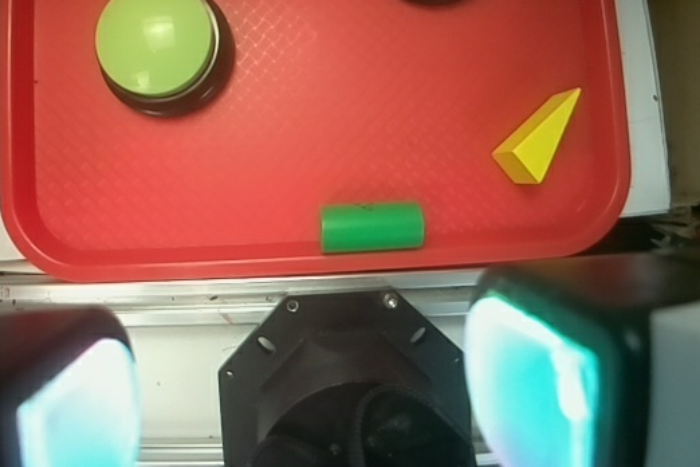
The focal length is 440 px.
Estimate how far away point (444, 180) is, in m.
0.29
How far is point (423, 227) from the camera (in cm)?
26.1
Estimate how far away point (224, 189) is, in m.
0.29
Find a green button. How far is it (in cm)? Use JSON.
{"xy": [157, 39], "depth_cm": 25.6}
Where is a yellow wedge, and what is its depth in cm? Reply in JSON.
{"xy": [539, 138], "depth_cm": 26.2}
